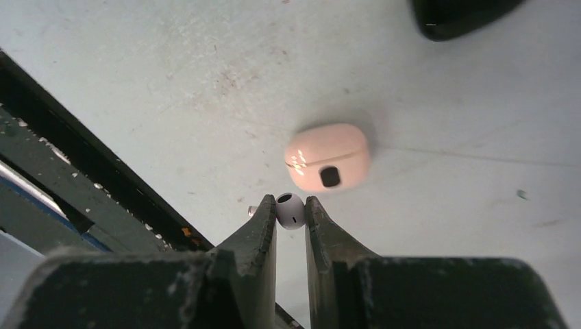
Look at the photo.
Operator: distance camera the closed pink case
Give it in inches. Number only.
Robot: 7.1
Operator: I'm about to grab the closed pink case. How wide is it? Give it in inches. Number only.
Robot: 2.1
